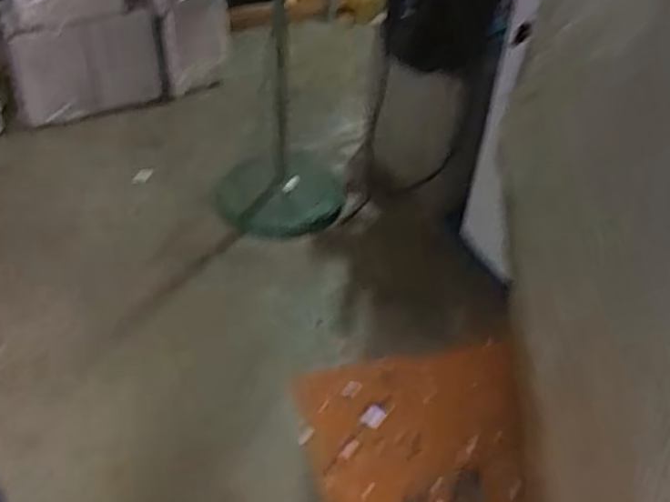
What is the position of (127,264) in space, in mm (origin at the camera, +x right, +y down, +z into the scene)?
(-672, 41, 2161)

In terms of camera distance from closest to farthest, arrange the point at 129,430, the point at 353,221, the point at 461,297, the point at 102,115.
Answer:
1. the point at 129,430
2. the point at 461,297
3. the point at 353,221
4. the point at 102,115

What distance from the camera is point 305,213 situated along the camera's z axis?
2280 mm

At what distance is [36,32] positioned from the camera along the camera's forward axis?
2284 millimetres

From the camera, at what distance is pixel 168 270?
2.162 metres

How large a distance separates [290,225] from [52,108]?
1.111 meters

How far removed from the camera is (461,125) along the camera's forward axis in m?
2.142

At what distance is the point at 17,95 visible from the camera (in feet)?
8.483

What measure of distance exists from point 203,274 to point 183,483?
0.738 m

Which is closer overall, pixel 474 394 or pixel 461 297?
pixel 474 394

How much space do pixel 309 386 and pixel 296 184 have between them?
4.928 ft

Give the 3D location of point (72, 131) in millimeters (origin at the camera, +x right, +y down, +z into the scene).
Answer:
(-1035, -468, 2578)

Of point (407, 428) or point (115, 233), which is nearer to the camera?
point (407, 428)

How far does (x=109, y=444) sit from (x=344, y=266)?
0.867 m

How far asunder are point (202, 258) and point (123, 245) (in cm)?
28.5

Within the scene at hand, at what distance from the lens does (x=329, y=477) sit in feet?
2.530

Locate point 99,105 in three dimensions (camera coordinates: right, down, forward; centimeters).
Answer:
(-92.5, -57.0, 257.5)

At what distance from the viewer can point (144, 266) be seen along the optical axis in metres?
2.152

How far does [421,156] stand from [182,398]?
1.093 m

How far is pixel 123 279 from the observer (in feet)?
6.894

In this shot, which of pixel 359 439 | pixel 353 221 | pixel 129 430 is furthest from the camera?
pixel 353 221

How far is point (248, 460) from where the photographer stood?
5.072ft

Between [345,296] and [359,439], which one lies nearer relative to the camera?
[359,439]
